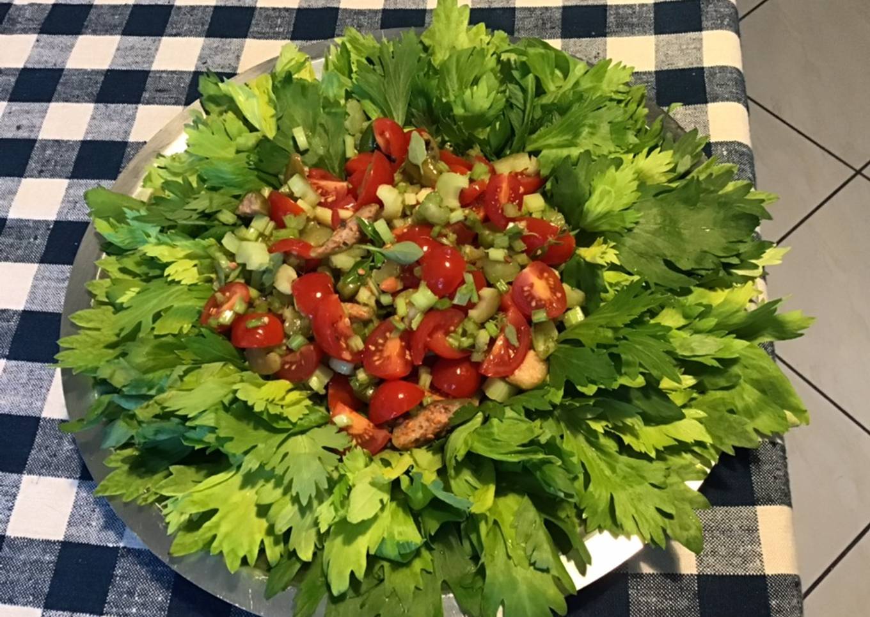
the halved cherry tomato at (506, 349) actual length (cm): 3.0
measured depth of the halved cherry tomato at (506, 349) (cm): 48.7
